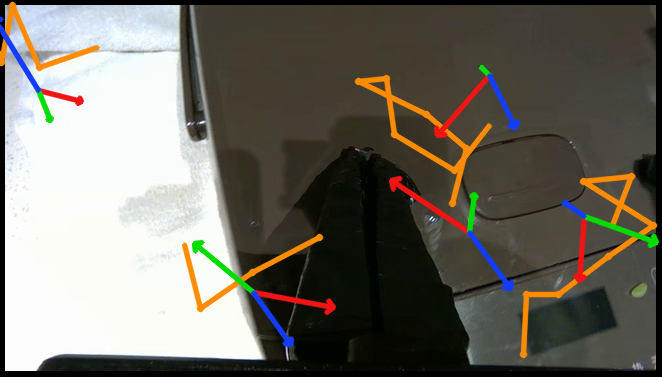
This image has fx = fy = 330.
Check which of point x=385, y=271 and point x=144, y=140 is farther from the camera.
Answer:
point x=144, y=140
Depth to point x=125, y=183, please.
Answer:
0.34 m
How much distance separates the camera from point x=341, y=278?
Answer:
0.08 m
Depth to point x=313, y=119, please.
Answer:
0.16 m
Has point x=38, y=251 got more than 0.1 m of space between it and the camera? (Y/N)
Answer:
Y
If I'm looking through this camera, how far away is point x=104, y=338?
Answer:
0.30 m
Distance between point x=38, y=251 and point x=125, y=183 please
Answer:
0.10 m
